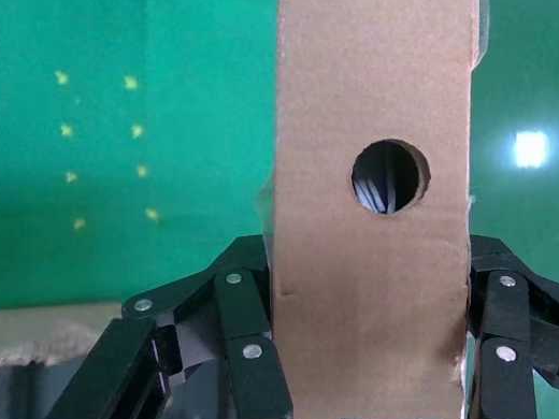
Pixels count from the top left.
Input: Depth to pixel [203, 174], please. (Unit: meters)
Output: 0.554 meters.
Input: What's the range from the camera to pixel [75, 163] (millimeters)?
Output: 539 millimeters.
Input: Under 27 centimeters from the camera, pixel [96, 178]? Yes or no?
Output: No.
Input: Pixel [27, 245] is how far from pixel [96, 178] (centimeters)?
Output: 9.8 centimeters.
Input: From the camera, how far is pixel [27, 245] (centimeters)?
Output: 53.1 centimeters.
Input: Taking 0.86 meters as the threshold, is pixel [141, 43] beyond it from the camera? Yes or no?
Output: No.
